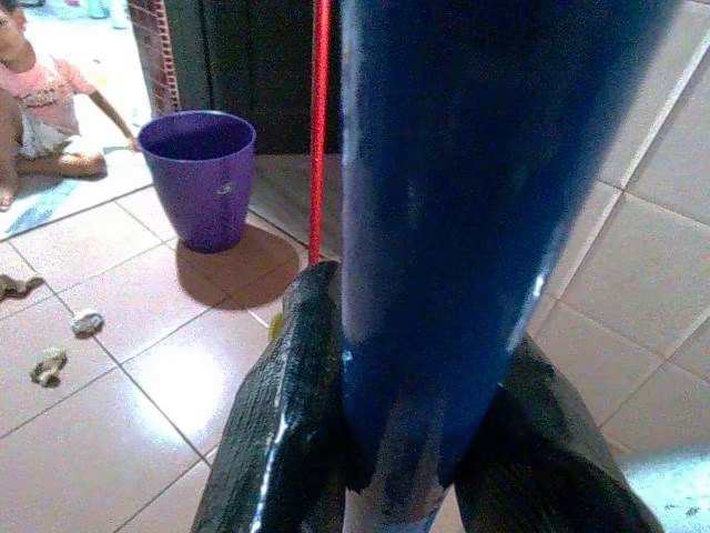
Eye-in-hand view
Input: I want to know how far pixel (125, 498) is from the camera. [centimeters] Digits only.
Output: 74
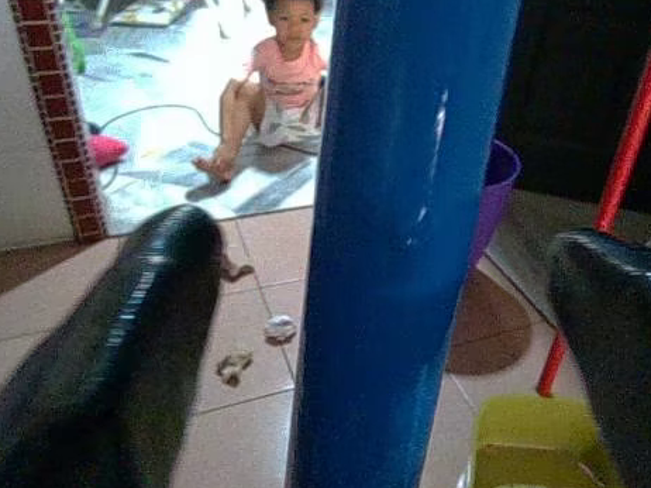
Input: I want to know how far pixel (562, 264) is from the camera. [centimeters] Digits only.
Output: 10
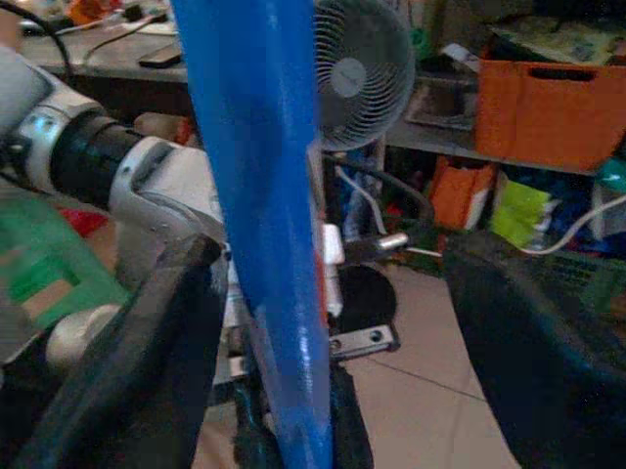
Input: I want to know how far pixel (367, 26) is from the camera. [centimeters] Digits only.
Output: 65
